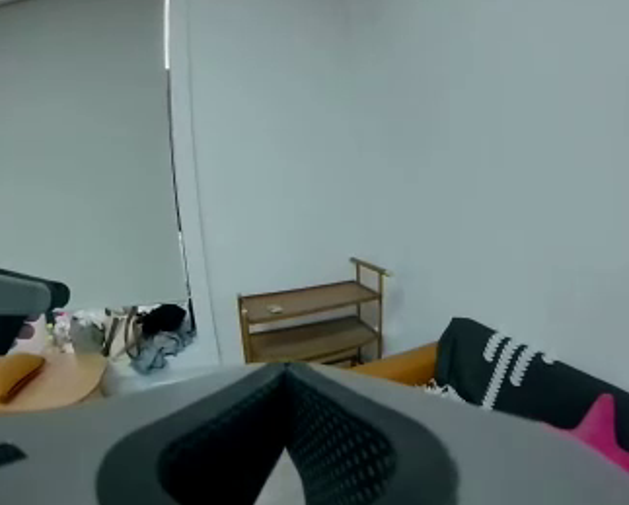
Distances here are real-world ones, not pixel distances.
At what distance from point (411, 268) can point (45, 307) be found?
1.414m

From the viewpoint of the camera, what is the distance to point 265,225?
1496 millimetres

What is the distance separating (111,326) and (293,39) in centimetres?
188.9

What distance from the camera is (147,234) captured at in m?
1.387

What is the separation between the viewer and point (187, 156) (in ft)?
4.375

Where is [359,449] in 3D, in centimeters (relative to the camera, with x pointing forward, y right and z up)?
(6.7, 1.2, -4.9)

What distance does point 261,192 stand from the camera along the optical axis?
1.471 meters

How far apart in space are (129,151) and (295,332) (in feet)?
4.227

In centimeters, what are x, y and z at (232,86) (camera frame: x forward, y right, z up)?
(135.6, -42.0, 86.1)

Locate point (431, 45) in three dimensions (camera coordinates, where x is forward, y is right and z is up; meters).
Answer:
(1.095, 0.539, 0.905)

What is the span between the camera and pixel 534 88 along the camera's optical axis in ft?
2.489

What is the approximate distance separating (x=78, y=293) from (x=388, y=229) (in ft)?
5.587

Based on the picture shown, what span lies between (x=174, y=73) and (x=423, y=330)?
180.5 cm

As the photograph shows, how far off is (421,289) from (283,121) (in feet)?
3.624

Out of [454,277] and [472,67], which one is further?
[454,277]

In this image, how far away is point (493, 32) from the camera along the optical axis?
825mm

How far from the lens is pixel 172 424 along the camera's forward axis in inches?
2.41

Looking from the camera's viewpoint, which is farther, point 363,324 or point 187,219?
point 363,324

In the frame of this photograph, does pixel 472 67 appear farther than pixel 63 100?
No

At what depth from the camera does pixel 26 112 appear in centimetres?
107.8

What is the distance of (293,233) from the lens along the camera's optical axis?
1547mm
